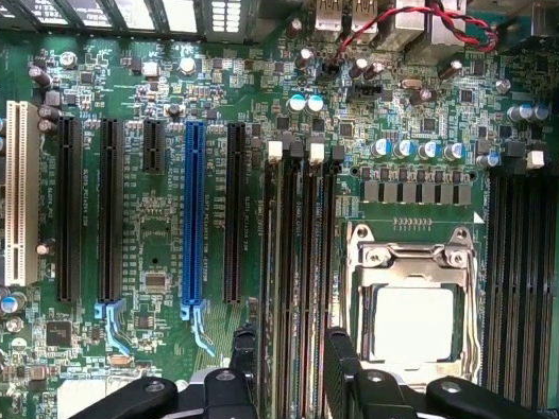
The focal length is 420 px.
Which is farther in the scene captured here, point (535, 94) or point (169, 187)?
point (535, 94)

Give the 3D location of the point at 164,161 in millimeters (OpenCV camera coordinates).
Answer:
(-58, -24, 208)

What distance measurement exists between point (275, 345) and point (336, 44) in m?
0.161

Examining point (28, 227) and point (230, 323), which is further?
point (230, 323)

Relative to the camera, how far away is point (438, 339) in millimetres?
224

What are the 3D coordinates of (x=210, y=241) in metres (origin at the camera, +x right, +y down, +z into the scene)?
(-0.035, 0.017, 0.214)

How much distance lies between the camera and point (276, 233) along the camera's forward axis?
21.5 cm

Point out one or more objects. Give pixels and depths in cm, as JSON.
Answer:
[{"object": "processor socket", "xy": [412, 320], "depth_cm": 22.2}]

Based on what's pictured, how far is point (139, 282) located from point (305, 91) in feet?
0.429

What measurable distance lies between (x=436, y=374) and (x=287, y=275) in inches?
3.85

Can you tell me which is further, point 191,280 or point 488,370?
point 488,370

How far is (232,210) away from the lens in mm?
211

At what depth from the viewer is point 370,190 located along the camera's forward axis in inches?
8.67

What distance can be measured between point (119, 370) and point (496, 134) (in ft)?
0.783

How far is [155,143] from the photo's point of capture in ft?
0.660

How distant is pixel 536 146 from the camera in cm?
23.4

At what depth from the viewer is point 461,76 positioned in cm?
23.4

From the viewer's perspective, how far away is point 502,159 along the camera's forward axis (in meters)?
0.235
